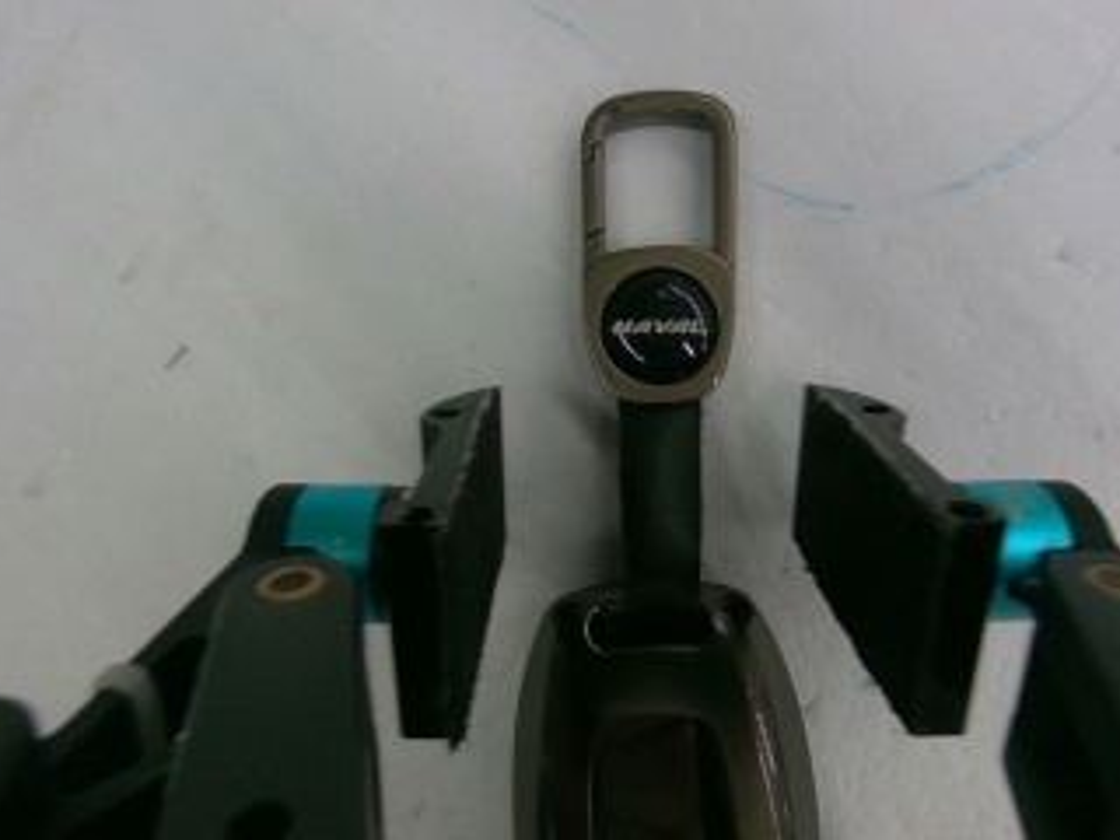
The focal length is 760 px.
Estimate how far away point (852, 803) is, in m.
0.115
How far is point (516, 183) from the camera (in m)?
0.113
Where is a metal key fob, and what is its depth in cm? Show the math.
Location: (659, 288)
Endpoints: (658, 92), (658, 400)
Span in pixels = 400 - 92 = 308 px
Actual span ≈ 4.3 cm
Depth = focal length · actual span / span in pixels = 760 · 4.3 / 308 = 10.6 cm
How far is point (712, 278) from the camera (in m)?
0.103
